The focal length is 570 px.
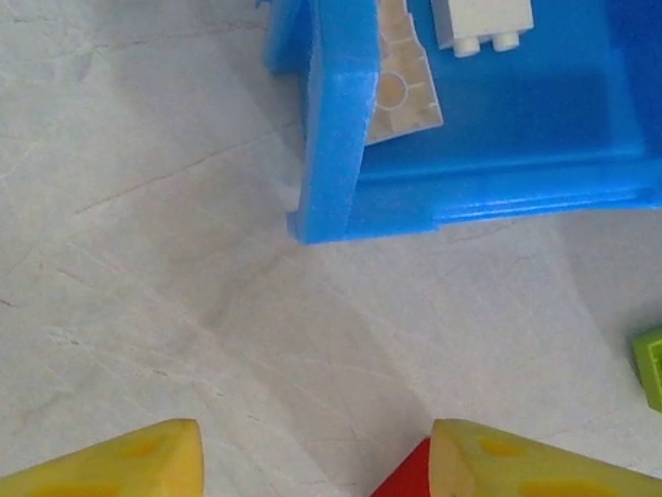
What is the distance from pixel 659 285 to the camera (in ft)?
0.810

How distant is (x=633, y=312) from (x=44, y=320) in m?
0.236

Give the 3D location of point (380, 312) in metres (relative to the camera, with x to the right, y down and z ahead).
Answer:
(0.019, 0.025, 0.223)

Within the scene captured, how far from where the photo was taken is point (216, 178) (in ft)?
0.681

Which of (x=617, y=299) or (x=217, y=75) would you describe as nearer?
(x=217, y=75)

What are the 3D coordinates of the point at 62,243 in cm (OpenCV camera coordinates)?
(-9.6, -0.2, 19.9)

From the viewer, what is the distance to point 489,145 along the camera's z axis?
0.732ft

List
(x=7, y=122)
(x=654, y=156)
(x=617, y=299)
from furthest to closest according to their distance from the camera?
(x=617, y=299) → (x=654, y=156) → (x=7, y=122)

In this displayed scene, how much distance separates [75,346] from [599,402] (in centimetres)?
21.3

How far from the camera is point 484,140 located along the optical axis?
0.731 ft

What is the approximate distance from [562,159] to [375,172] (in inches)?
3.03

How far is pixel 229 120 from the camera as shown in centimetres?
20.7

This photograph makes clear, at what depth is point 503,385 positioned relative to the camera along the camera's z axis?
0.774 ft

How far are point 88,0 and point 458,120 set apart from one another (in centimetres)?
14.3

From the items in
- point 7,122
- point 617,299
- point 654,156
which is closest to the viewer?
point 7,122

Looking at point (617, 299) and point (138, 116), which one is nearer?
point (138, 116)

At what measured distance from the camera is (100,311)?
20.3cm

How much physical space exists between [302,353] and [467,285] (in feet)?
0.233

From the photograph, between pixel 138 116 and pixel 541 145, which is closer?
pixel 138 116

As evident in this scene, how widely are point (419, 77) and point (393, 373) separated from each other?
11.3 cm

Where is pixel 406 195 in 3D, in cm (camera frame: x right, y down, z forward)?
(2.2, -1.5, 16.4)

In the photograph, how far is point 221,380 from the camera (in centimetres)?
21.3

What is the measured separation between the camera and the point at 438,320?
0.749ft
